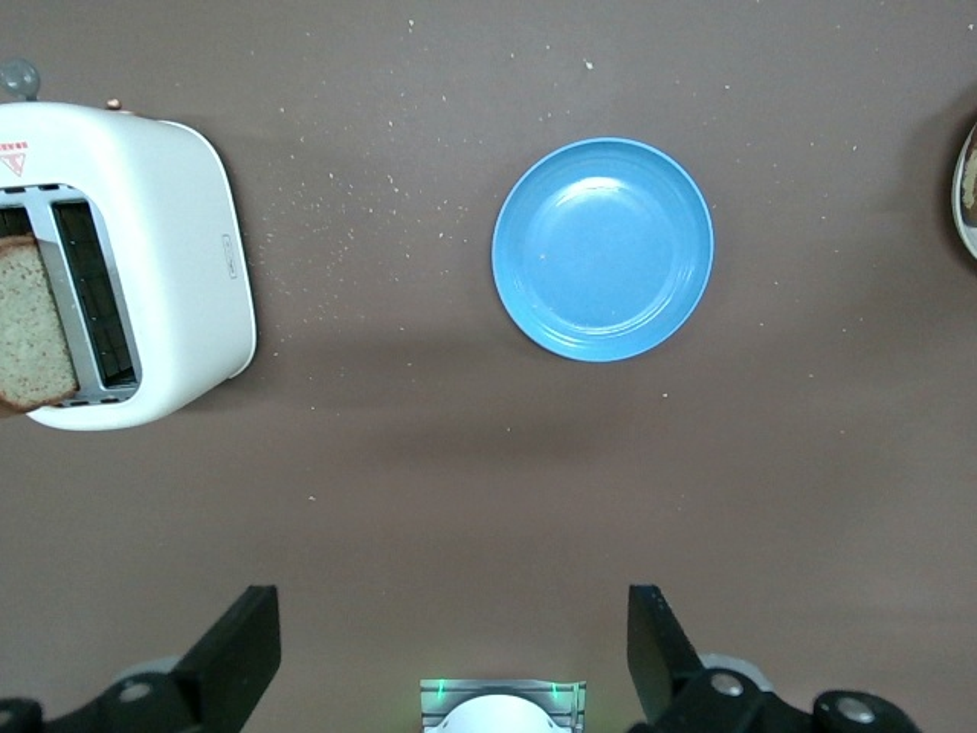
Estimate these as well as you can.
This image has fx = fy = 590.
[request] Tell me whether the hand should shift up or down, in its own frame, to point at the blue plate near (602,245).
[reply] up
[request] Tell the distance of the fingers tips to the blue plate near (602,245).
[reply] 43.4cm
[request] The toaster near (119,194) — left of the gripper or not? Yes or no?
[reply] yes
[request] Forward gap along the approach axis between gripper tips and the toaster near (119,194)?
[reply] 23.1cm
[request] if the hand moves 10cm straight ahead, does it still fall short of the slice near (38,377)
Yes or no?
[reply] yes
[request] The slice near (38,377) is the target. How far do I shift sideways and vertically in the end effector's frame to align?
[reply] left by 28.8cm, up by 3.9cm
